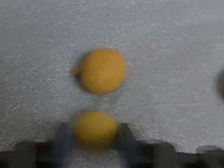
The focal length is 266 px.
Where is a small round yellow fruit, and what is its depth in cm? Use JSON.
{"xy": [96, 129], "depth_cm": 13.2}
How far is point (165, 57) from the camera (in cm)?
18.5
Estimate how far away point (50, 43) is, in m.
0.187
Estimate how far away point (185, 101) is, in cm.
17.3
